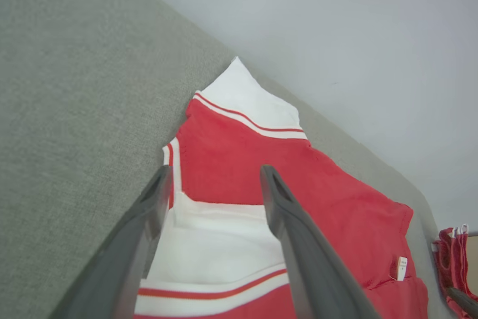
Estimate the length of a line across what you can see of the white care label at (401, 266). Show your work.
True size: about 3.1 cm
Edge pixels: (399, 281), (403, 257)
Size in pixels = sqrt((403 - 399)^2 + (281 - 257)^2) = 24 px
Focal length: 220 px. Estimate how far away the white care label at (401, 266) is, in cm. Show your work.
Distance from the camera = focal length * true size / size in pixels = 220 * 3.1 / 24 = 28.4 cm
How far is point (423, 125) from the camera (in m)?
0.54
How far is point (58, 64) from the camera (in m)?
0.17
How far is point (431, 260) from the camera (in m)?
0.39
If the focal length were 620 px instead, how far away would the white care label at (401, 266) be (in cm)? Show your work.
Distance from the camera = focal length * true size / size in pixels = 620 * 3.1 / 24 = 80.1 cm
